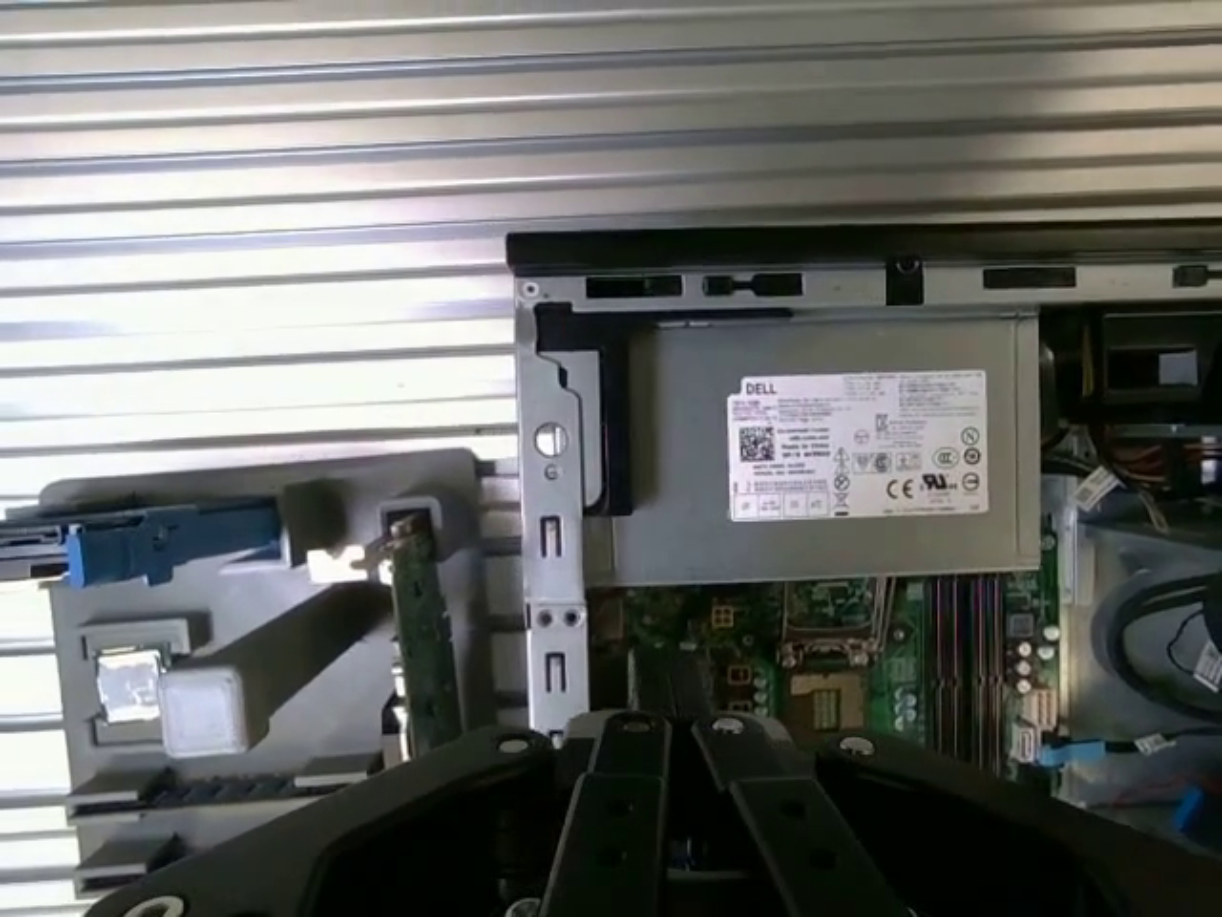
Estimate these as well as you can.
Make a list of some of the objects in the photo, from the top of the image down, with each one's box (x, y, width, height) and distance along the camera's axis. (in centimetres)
black cable: [1041, 455, 53, 23]; 36.8 cm
blue plastic latch: [65, 502, 216, 86]; 24.4 cm
green motherboard: [590, 522, 470, 250]; 36.8 cm
black cable: [1106, 575, 116, 151]; 37.9 cm

